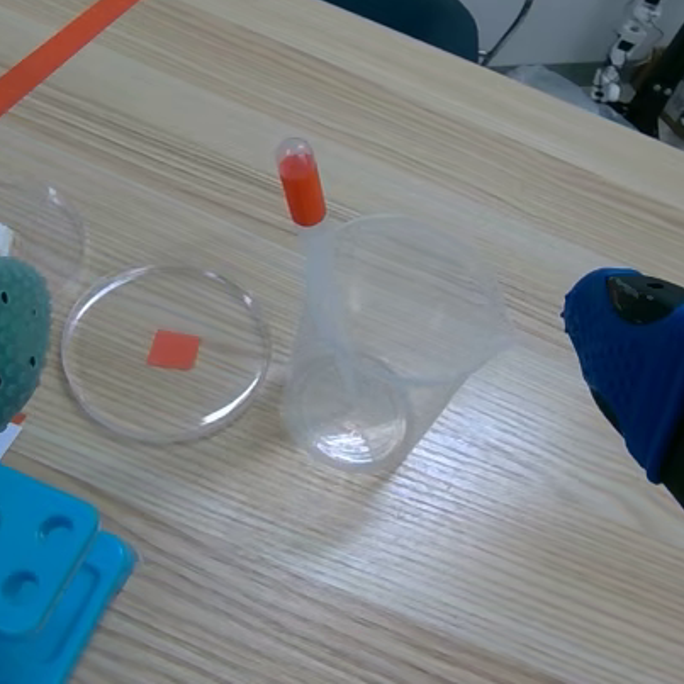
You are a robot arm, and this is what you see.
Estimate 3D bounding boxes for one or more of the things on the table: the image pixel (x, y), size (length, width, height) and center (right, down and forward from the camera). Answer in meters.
clear plastic beaker: [406, 311]; [0.072, 0.065, 0.095]; [0.015, 0.006, 0.282] m

